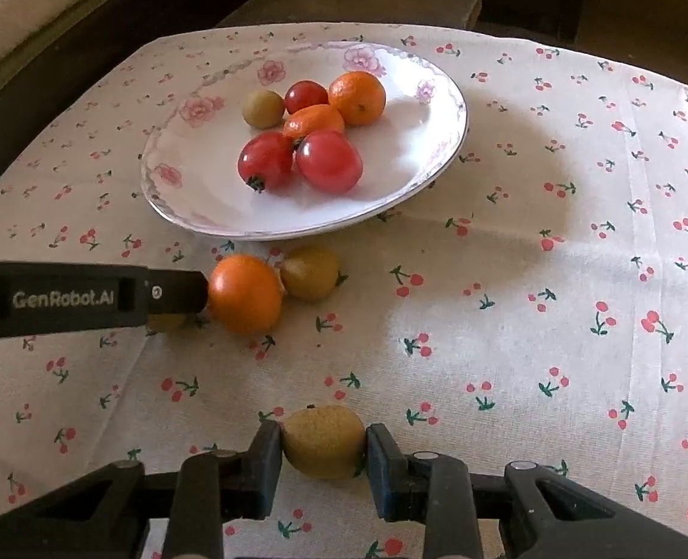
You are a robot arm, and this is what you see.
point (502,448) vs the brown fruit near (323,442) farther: point (502,448)
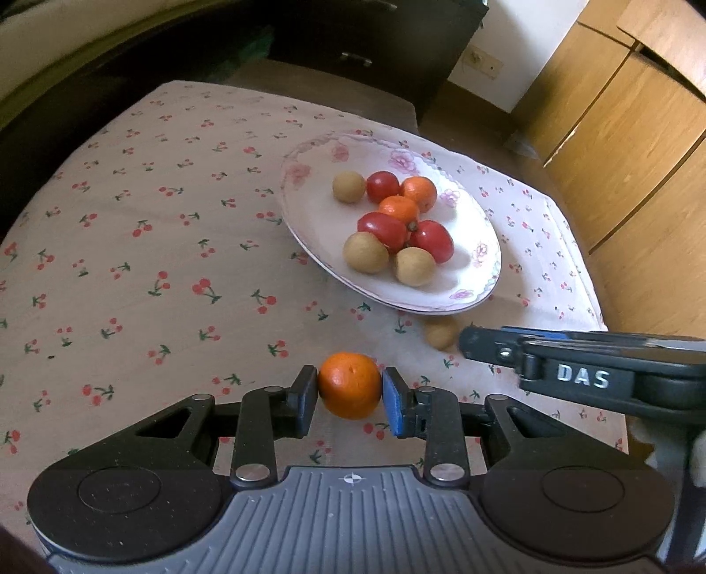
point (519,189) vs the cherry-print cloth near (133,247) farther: point (519,189)
